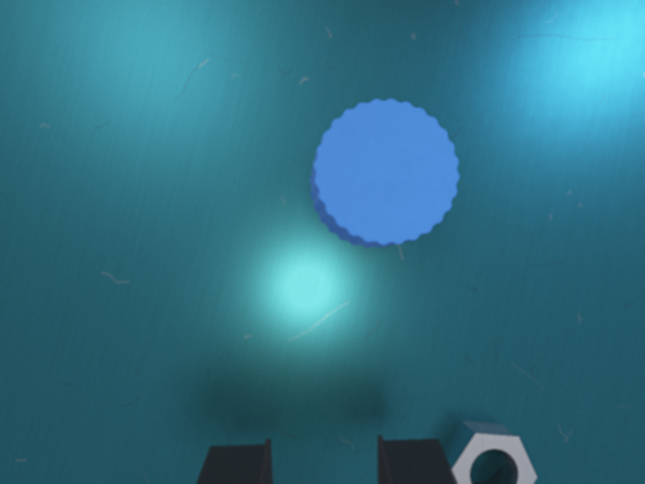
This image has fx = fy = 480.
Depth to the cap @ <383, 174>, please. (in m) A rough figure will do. 0.09 m
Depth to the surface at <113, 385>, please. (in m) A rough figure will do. 0.10 m
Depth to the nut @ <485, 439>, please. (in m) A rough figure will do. 0.10 m
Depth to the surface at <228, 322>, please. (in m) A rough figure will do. 0.11 m
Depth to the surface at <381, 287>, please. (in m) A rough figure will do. 0.11 m
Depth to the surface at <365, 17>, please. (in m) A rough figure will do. 0.11 m
